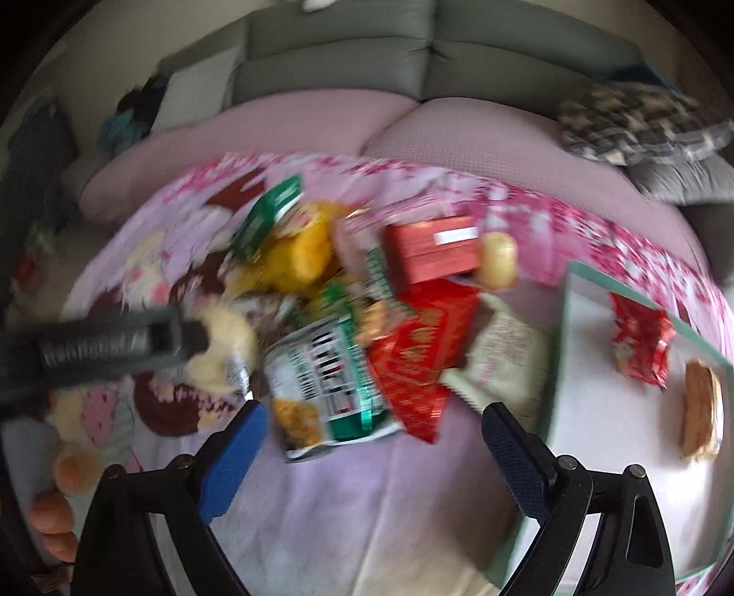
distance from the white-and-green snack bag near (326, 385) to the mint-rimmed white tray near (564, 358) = 13.4cm
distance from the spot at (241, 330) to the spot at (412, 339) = 10.6cm
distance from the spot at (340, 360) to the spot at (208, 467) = 7.9cm
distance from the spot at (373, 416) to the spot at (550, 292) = 18.0cm
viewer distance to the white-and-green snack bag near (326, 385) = 13.3cm
